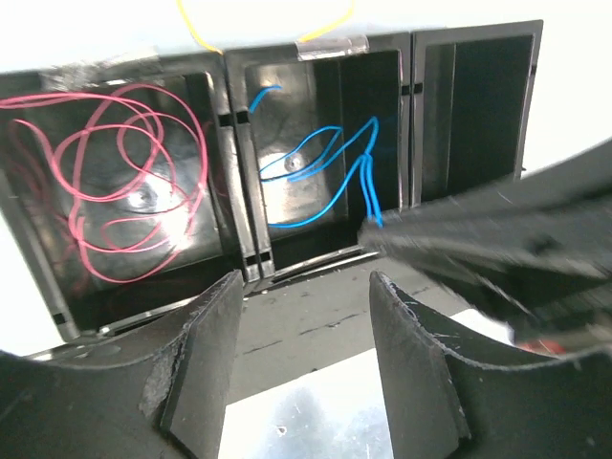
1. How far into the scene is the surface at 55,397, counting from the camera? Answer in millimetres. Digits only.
45
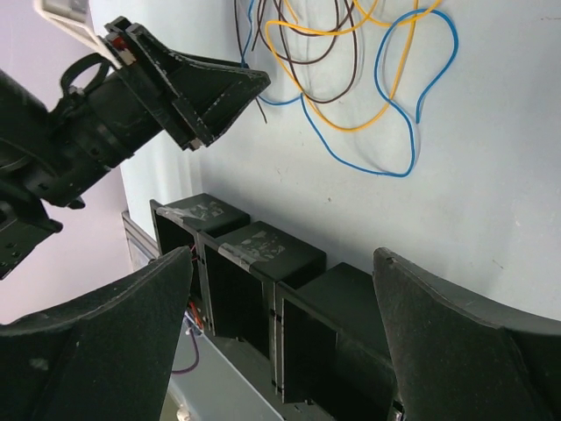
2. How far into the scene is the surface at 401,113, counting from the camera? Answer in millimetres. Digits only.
241
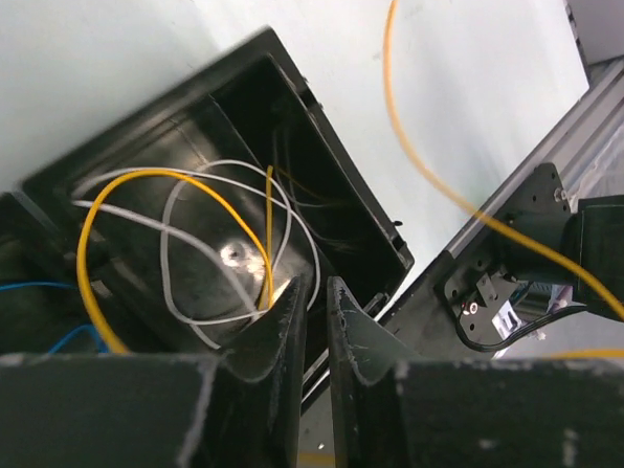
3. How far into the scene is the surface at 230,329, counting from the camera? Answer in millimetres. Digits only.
251
